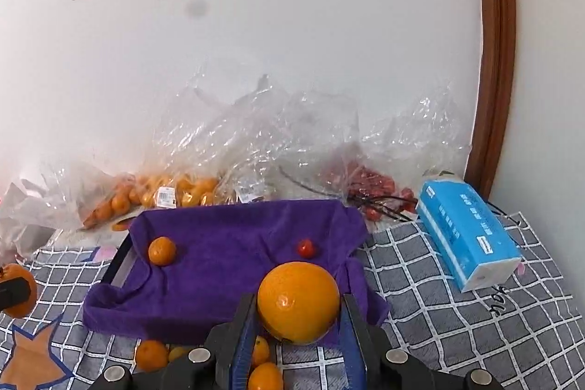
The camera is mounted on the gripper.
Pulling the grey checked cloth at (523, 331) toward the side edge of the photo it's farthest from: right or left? left
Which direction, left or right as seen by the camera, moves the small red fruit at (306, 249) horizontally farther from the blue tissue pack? left
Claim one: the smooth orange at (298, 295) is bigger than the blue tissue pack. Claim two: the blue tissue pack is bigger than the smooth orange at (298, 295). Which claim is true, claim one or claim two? claim two
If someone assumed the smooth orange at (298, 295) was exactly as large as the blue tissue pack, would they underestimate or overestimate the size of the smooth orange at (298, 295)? overestimate
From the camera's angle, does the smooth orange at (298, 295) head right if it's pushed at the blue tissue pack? yes
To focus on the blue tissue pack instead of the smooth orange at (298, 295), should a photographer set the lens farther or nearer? farther
